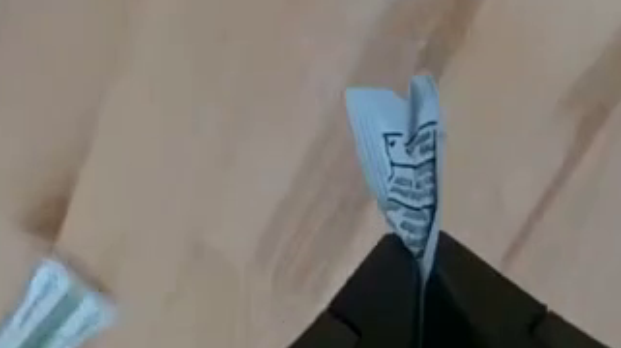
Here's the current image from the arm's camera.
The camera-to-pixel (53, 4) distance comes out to 208mm.
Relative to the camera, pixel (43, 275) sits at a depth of 241mm.
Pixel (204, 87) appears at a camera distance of 203mm.
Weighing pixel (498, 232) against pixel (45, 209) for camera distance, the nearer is pixel (498, 232).
